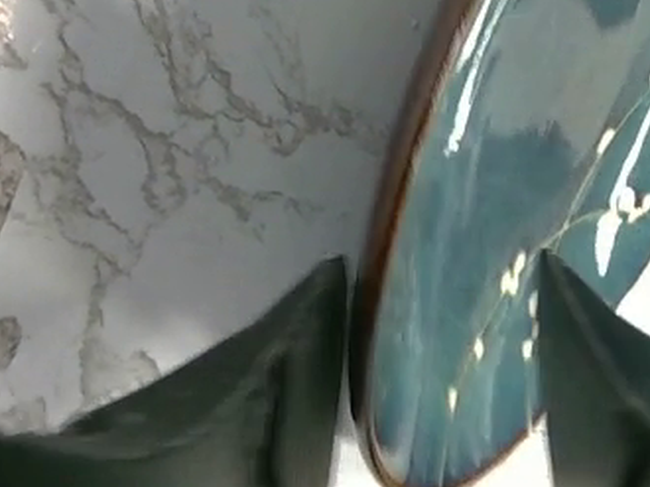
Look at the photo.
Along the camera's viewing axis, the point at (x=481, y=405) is 212 mm out.
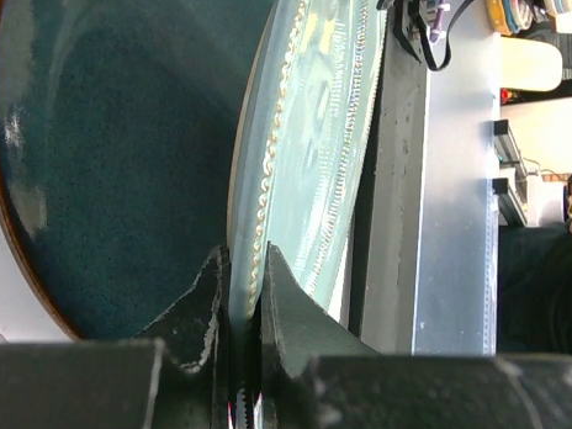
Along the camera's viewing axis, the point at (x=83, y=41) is 163 mm out.
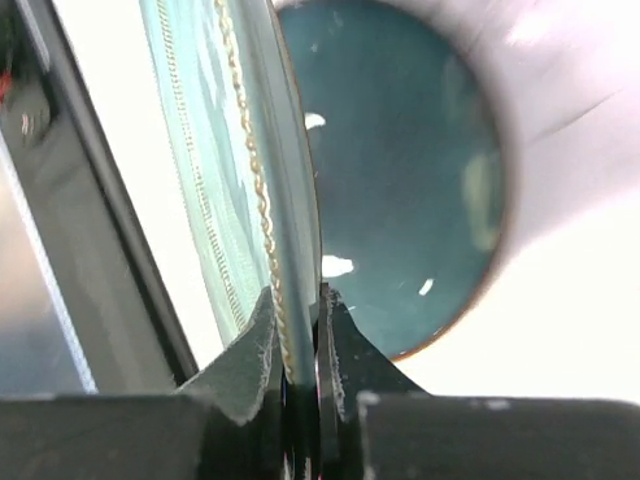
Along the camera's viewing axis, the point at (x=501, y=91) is 253 mm out.
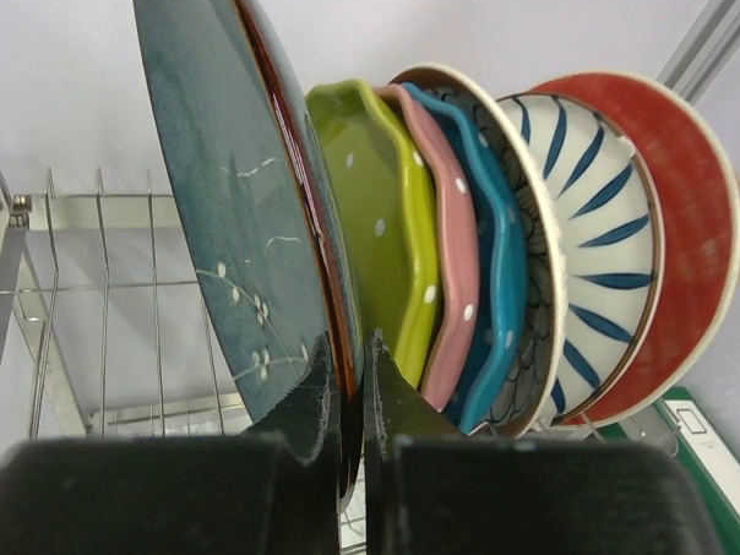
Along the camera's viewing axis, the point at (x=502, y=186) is 195 mm out.
